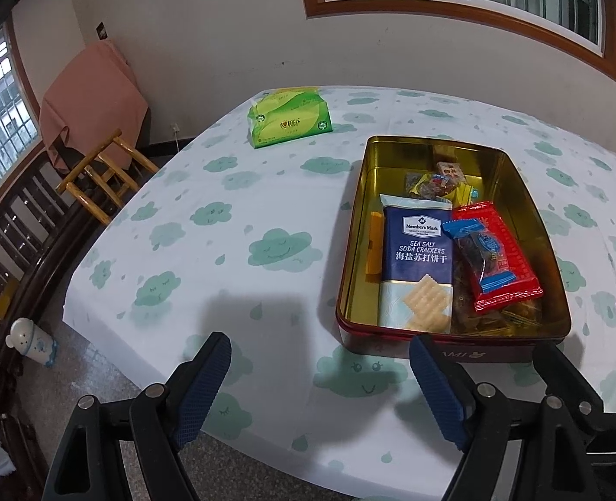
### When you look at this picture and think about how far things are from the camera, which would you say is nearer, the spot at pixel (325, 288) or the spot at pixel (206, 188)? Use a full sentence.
Comparing how far the spot at pixel (325, 288) and the spot at pixel (206, 188) are from the camera, the nearer is the spot at pixel (325, 288).

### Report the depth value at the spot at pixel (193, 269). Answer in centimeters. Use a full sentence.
In camera coordinates, the spot at pixel (193, 269) has a depth of 27.6cm.

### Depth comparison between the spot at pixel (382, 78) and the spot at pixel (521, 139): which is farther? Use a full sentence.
Of the spot at pixel (382, 78) and the spot at pixel (521, 139), the more remote from the camera is the spot at pixel (382, 78).

